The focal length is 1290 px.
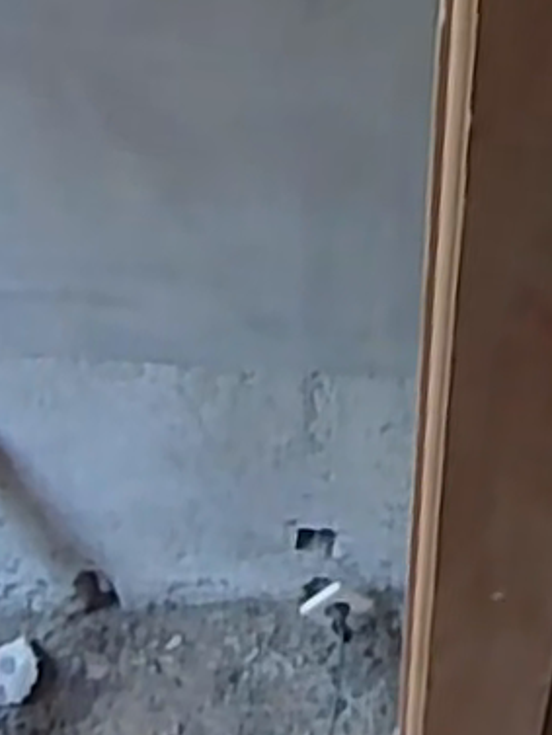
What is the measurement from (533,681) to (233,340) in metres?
1.057

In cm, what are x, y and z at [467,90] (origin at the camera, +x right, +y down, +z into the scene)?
(5.6, -8.1, 38.3)

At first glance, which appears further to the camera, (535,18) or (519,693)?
(519,693)

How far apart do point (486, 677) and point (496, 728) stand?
0.129 ft

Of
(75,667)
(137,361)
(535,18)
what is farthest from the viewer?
(75,667)

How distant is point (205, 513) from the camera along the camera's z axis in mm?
1798

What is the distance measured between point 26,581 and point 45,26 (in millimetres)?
922

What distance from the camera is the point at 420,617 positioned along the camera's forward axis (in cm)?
54.3

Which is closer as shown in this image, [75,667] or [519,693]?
[519,693]

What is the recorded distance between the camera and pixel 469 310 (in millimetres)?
433

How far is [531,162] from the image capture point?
394 millimetres

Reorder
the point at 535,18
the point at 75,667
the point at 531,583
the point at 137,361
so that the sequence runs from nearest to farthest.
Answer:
1. the point at 535,18
2. the point at 531,583
3. the point at 137,361
4. the point at 75,667

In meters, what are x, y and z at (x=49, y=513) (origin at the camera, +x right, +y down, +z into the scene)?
(-0.314, 0.206, 1.843)

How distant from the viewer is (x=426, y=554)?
1.685 ft

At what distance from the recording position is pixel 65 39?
1290mm

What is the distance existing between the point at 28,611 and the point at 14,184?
763 millimetres

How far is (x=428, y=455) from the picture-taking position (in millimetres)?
482

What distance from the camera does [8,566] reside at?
1.900 m

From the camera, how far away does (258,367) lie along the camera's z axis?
1612 mm

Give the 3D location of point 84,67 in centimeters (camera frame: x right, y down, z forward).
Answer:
(-18.4, -29.3, 131.9)

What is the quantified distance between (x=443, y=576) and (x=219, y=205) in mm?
990

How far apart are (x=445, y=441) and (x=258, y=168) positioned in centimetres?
100.1

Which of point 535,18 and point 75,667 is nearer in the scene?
point 535,18
